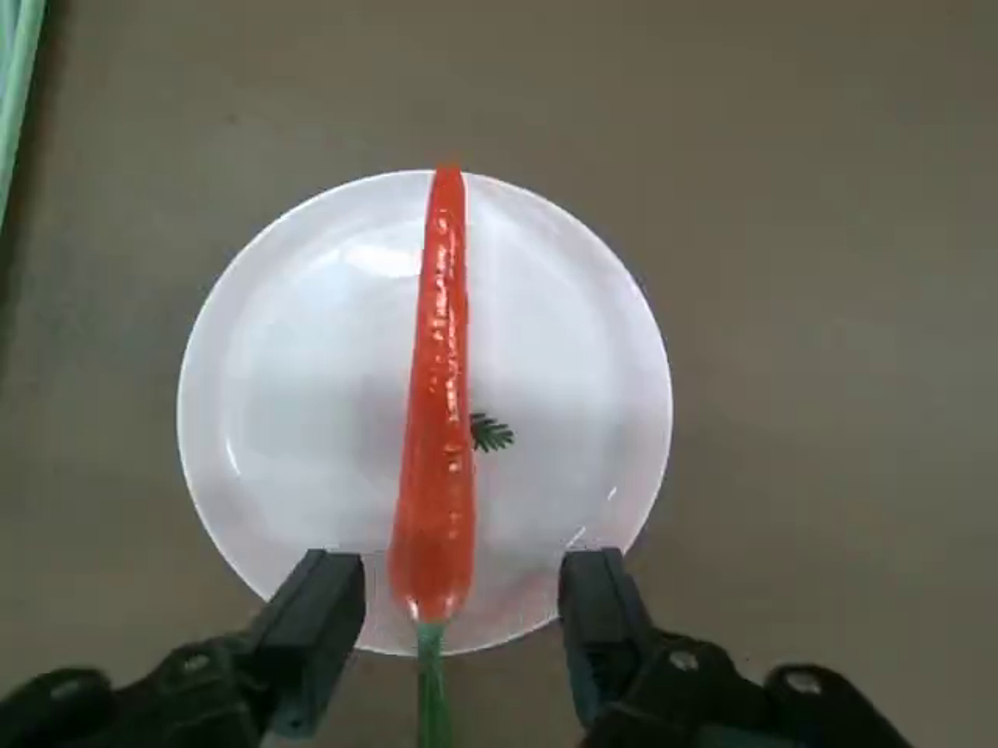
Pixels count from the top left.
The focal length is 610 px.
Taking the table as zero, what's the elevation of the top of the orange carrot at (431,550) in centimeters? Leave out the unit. 3.5
